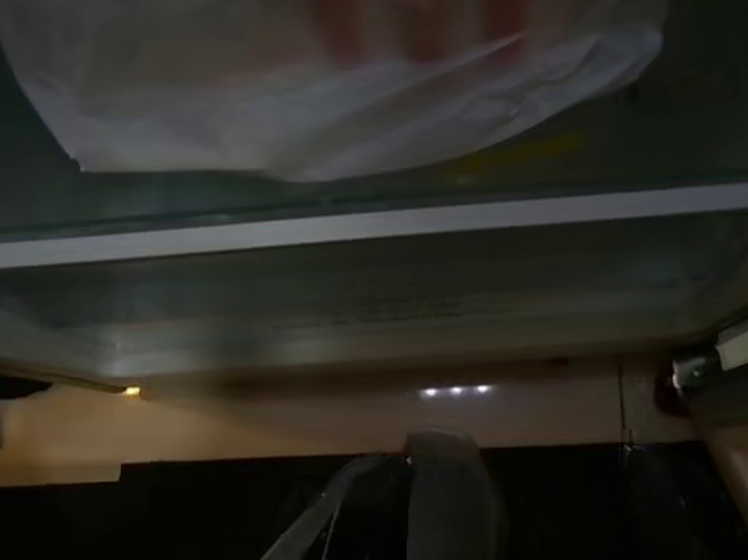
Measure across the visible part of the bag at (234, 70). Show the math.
Actual size ≈ 23.0 cm
Edge pixels: (13, 70), (642, 70)
Size in the image = 642 - 13 = 629 px
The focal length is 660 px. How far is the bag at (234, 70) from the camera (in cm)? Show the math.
Depth = focal length × actual size / size in the image = 660 × 23.0 / 629 = 24.1 cm
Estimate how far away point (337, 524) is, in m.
0.083
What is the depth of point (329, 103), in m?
0.242
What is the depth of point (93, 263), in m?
0.270
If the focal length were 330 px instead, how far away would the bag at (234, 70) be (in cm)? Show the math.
Depth = focal length × actual size / size in the image = 330 × 23.0 / 629 = 12.1 cm
